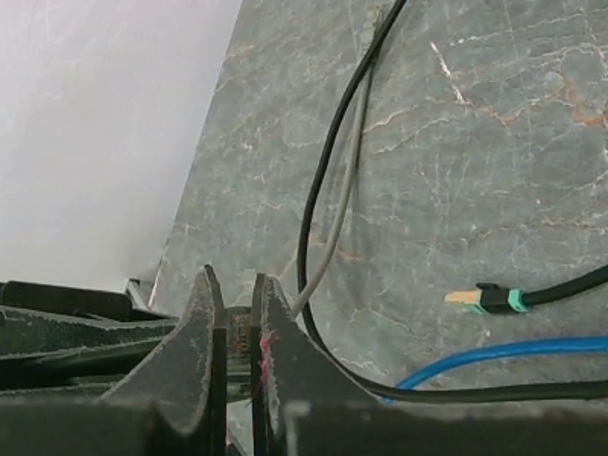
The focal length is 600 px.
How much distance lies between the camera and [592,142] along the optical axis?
0.932 ft

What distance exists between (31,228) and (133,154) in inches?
6.14

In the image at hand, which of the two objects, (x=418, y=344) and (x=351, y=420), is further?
(x=418, y=344)

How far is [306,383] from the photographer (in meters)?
0.083

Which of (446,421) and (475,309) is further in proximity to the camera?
(475,309)

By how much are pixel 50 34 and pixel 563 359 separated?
24.51 inches

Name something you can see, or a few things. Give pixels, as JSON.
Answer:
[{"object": "thin bright-blue cable", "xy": [500, 351]}]

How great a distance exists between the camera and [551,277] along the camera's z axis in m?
0.287

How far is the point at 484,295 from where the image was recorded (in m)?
0.301

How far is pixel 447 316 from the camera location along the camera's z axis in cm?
33.3

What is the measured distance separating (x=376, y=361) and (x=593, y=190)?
0.160 metres

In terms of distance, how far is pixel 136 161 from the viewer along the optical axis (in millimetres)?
744

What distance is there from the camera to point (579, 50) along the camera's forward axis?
298 mm

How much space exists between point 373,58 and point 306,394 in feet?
1.266

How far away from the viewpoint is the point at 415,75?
39.5 centimetres

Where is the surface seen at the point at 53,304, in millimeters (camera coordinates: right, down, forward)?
(-89, 28, 206)

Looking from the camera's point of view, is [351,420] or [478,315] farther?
[478,315]

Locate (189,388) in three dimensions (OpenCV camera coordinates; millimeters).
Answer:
(-16, 22, 81)
